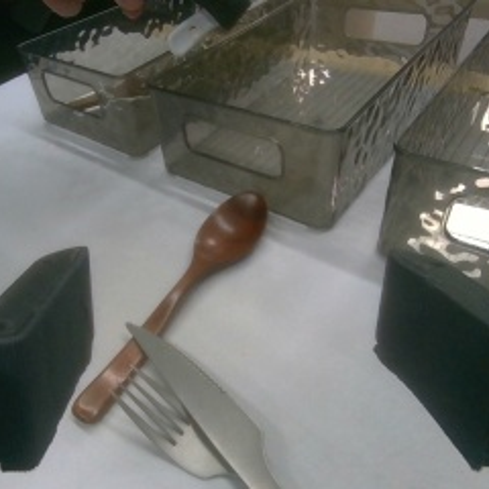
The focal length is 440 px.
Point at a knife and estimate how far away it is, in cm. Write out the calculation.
Pixel: (229, 430)
Edges: (192, 415), (221, 389)
Apparent size = sqrt((221 - 192)^2 + (415 - 389)^2) = 39 px
Physical size: about 1.8 cm
Distance from the camera = focal length * physical size / apparent size = 440 * 1.8 / 39 = 20.3 cm
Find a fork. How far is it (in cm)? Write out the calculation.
Pixel: (164, 422)
Edges: (155, 444), (188, 416)
Apparent size = sqrt((188 - 155)^2 + (444 - 416)^2) = 43 px
Physical size: about 2.0 cm
Distance from the camera = focal length * physical size / apparent size = 440 * 2.0 / 43 = 20.5 cm
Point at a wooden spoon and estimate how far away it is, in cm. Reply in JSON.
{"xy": [229, 233], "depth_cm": 28.7}
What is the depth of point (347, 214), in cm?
31.0
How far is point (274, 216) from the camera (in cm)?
31.7
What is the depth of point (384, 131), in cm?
31.3
